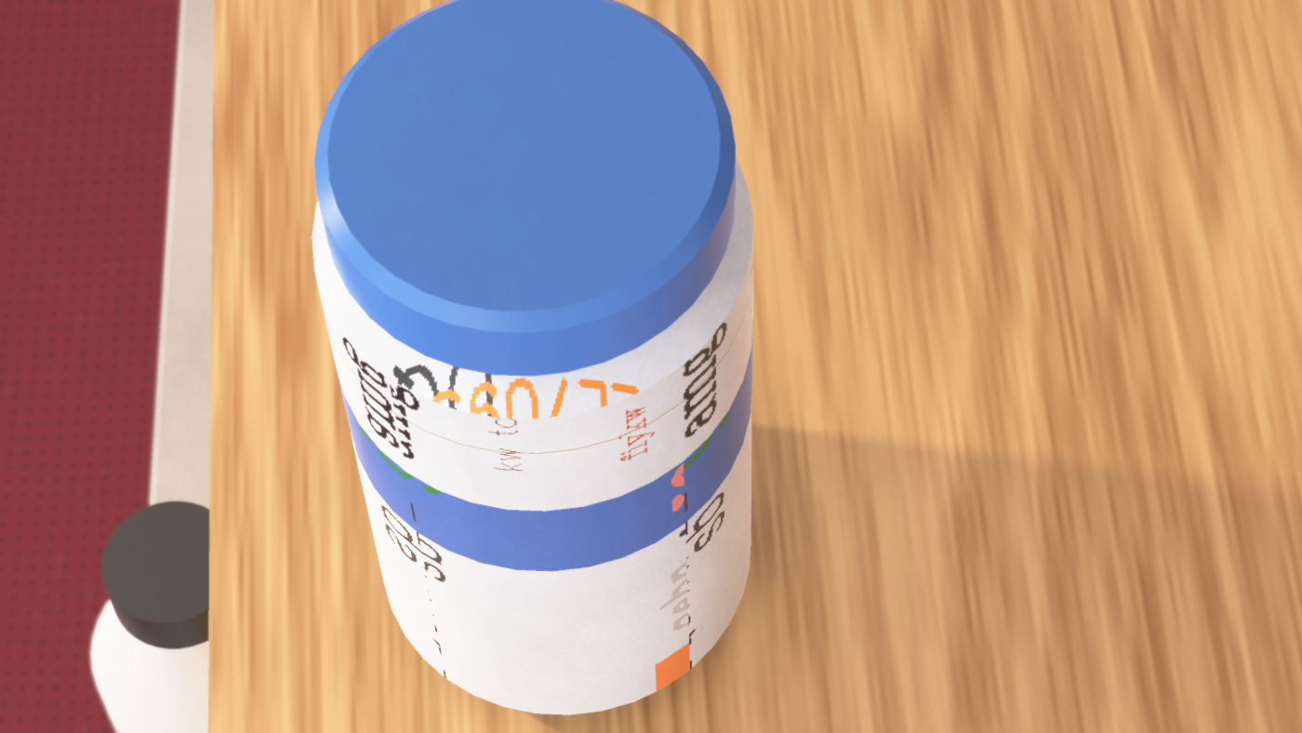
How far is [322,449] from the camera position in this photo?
20.44 inches

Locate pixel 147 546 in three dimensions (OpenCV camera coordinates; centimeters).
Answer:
(-11.0, 3.9, 66.1)

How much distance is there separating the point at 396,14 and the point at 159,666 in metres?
0.178

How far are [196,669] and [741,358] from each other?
0.897ft

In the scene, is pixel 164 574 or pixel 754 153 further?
pixel 164 574

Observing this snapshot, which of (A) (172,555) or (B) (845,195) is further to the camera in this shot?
(A) (172,555)

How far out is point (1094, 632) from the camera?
0.498 meters

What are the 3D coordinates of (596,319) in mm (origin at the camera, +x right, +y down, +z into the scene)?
(-7, -6, 391)

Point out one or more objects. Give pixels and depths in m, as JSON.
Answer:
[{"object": "jar", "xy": [544, 343], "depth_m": 0.393}]

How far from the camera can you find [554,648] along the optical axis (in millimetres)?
465

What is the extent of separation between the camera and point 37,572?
1826 mm

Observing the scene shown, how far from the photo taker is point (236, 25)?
1.860 ft

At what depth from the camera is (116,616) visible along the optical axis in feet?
2.187

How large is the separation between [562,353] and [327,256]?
0.041 m

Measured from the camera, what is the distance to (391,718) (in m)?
0.493

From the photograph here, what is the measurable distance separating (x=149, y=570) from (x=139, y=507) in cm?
120.8

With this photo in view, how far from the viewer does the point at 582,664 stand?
47.0 centimetres
